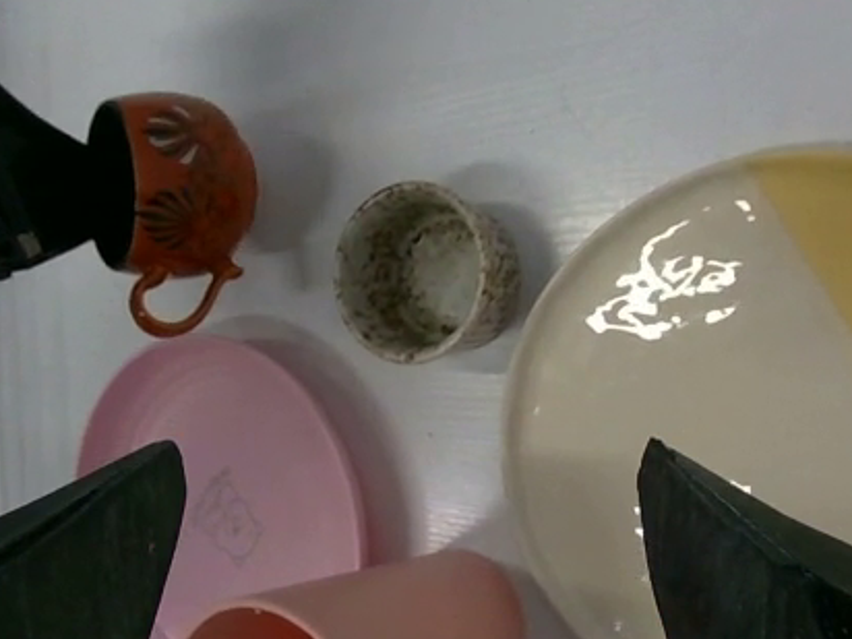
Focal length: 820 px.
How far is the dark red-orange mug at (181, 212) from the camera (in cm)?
34.9
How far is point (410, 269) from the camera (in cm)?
36.1
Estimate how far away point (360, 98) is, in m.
0.379
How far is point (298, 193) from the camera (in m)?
0.399
